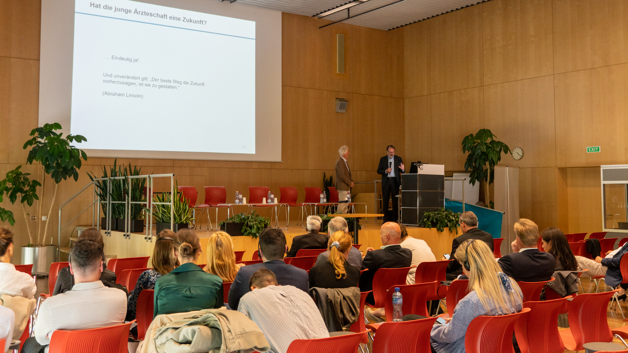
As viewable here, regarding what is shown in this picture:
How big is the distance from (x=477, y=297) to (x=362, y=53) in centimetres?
1058

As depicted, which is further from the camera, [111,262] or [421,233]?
[421,233]

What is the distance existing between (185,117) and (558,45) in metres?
7.55

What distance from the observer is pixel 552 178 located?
10578mm

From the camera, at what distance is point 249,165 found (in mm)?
11102

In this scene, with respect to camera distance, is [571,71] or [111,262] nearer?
[111,262]

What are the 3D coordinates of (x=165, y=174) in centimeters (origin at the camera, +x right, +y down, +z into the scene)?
(-183, -2, 645)

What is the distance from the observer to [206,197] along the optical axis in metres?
9.38

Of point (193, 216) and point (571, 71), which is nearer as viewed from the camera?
point (193, 216)

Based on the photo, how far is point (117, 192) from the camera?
8055 millimetres

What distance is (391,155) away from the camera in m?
10.3

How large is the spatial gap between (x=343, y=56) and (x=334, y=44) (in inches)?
13.4

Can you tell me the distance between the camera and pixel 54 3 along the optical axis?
29.6 ft

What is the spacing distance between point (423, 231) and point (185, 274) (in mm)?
6234

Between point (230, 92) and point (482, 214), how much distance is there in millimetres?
5598

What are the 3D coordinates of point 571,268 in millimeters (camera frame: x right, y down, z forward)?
(2304, 824, 4688)

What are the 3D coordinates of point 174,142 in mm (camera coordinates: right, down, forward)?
(-2675, -649, 10047)

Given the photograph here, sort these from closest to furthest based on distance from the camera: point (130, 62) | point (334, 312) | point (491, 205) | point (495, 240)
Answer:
point (334, 312) → point (495, 240) → point (130, 62) → point (491, 205)

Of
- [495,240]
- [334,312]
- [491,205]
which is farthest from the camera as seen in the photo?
[491,205]

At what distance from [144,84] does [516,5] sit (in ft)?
25.8

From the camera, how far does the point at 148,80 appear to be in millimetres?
9766

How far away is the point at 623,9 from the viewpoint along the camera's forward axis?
957cm

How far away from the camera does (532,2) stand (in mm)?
10961
